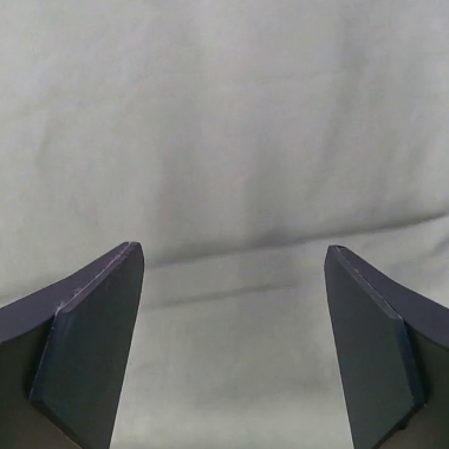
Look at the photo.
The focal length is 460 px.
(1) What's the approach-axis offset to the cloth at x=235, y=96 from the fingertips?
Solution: About 4.0 inches.
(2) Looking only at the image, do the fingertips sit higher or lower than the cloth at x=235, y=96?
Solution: Lower.
